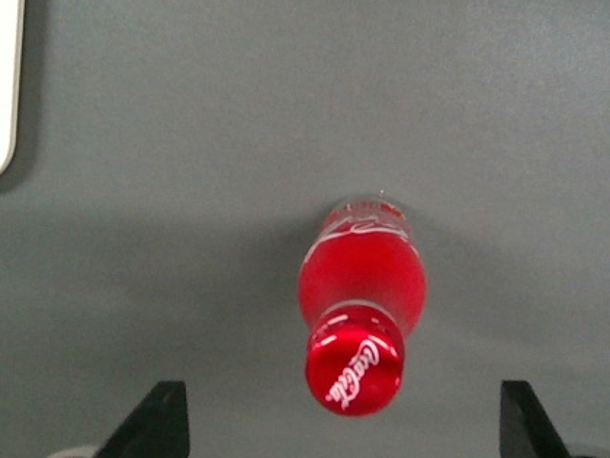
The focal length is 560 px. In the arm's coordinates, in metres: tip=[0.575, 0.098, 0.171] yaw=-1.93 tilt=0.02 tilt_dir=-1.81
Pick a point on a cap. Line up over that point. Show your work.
Cap: pixel (355, 367)
Going straight down, the gripper lands at: (338, 393)
Error right in the image ~ 0.005 m
Error up in the image ~ 0.009 m
Image right, in the arm's axes = (cos(yaw), sin(yaw)) = (cos(-1.93), sin(-1.93)) = (-0.352, -0.936)
Image up, in the arm's axes = (-sin(yaw), cos(yaw)) = (0.936, -0.352)
Move = error right * image right + error up * image up = 0.005 * (-0.352, -0.936) + 0.009 * (0.936, -0.352) = (0.007, -0.008) m
Goal = tip + move = (0.575, 0.098) + (0.007, -0.008) = (0.582, 0.090) m
Distance to move = sqrt(0.007**2 + (-0.008)**2) = 0.011 m
Lined up to begin with (within 0.02 m)? 0.011 < 0.02, so yes
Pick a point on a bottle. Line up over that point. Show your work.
Bottle: pixel (360, 276)
Going straight down, the gripper lands at: (338, 393)
Error right in the image ~ 0.007 m
Error up in the image ~ 0.022 m
Image right, in the arm's axes = (cos(yaw), sin(yaw)) = (cos(-1.93), sin(-1.93)) = (-0.352, -0.936)
Image up, in the arm's axes = (-sin(yaw), cos(yaw)) = (0.936, -0.352)
Move = error right * image right + error up * image up = 0.007 * (-0.352, -0.936) + 0.022 * (0.936, -0.352) = (0.018, -0.014) m
Goal = tip + move = (0.575, 0.098) + (0.018, -0.014) = (0.593, 0.084) m
Distance to move = sqrt(0.018**2 + (-0.014)**2) = 0.023 m
Lined up to begin with (within 0.02 m)? 0.023 >= 0.02, so no
